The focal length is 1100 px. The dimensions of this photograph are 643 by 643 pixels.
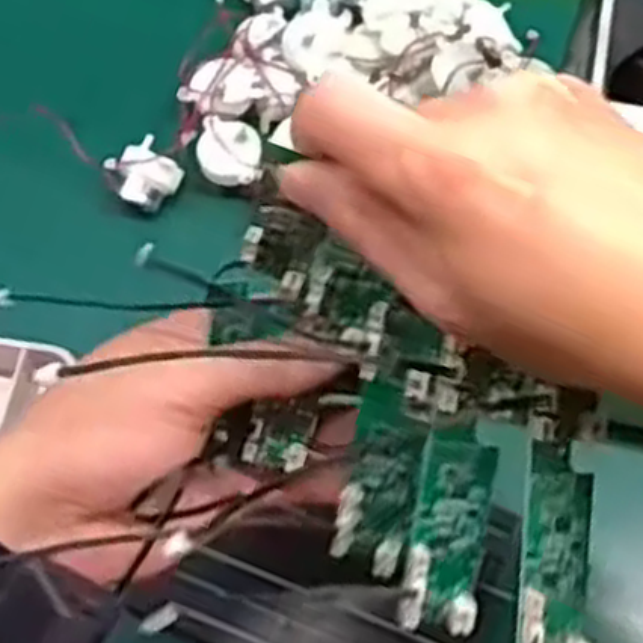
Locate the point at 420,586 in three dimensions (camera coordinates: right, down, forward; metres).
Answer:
(0.030, 0.080, 0.343)

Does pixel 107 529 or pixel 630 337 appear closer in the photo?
pixel 630 337

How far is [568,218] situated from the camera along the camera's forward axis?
0.884 ft

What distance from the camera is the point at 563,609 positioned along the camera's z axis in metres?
0.344

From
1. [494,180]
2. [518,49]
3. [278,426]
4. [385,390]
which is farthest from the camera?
[518,49]

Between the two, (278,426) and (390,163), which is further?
(278,426)

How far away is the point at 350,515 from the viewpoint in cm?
37.0

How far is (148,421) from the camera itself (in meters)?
0.352

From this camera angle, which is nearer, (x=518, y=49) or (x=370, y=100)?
(x=370, y=100)

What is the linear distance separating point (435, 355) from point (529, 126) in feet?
0.274

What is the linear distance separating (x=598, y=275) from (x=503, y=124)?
0.044 meters

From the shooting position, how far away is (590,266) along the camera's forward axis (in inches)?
10.71

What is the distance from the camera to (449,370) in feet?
1.073

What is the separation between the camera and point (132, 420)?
0.352 metres

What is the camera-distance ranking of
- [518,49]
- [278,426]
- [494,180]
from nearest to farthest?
[494,180]
[278,426]
[518,49]

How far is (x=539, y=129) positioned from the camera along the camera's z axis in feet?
0.898

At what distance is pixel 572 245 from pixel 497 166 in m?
0.027

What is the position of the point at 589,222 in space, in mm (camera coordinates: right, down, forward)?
(67, -25, 271)

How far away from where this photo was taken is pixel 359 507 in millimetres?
375

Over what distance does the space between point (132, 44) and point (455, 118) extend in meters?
0.480

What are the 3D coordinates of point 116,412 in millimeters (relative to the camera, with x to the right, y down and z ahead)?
(-65, 28, 353)

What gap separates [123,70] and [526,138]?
0.496 m
